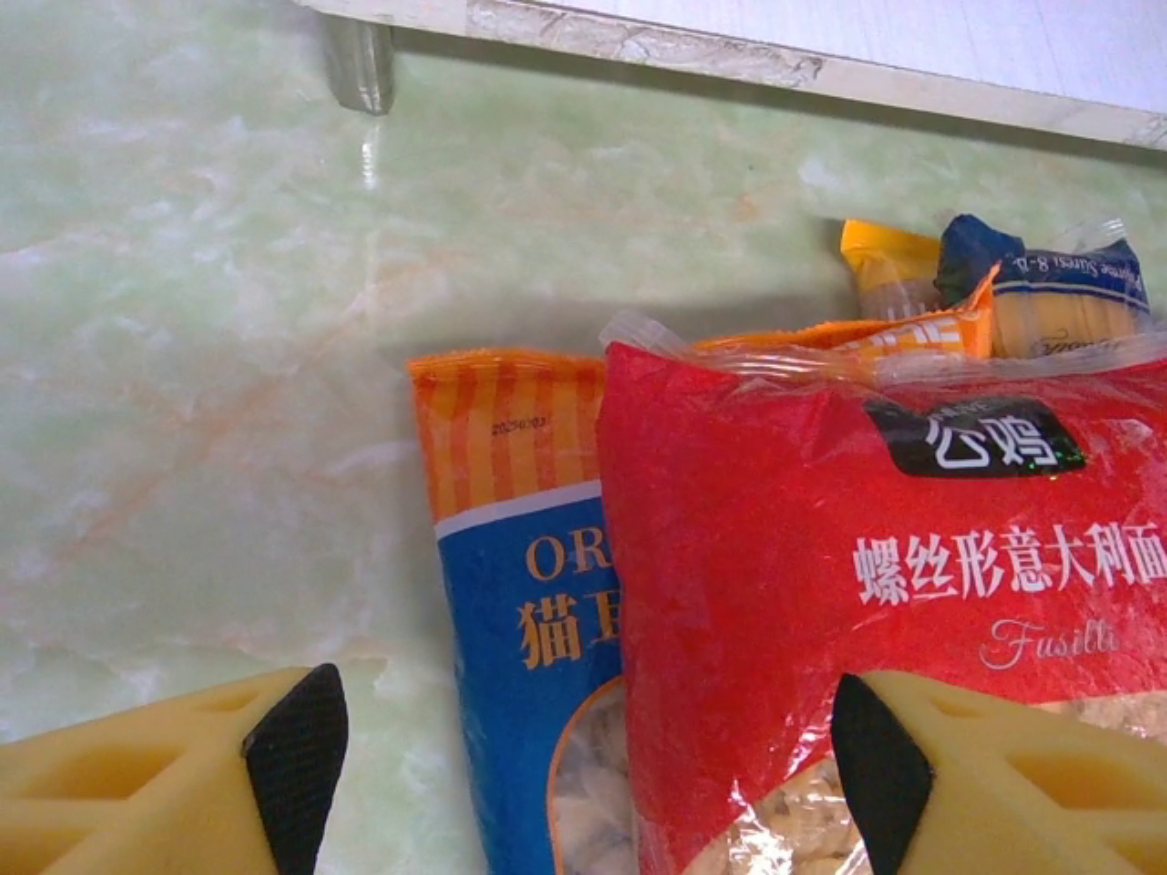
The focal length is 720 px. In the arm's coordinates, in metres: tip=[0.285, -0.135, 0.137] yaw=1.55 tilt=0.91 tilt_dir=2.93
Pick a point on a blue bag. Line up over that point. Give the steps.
Blue bag: at (538, 693)
Spot straight below the gripper: (509, 685)
Offset right in the picture: about 0.007 m
Offset up in the picture: about -0.001 m
Picture right, in the arm's axes = (cos(yaw), sin(yaw)) = (cos(1.55), sin(1.55)) = (0.021, 1.000)
Picture up, in the arm's axes = (-sin(yaw), cos(yaw)) = (-1.000, 0.021)
Move = offset right * picture right + offset up * picture up = 0.007 * (0.021, 1.000) + (-0.001) * (-1.000, 0.021) = (0.001, 0.007) m
New position = tip + move = (0.285, -0.135) + (0.001, 0.007) = (0.286, -0.128) m
Length of the move = sqrt(0.001^2 + 0.007^2) = 0.007 m
Lined up before moving (within 0.02 m)? 0.007 < 0.02, so yes
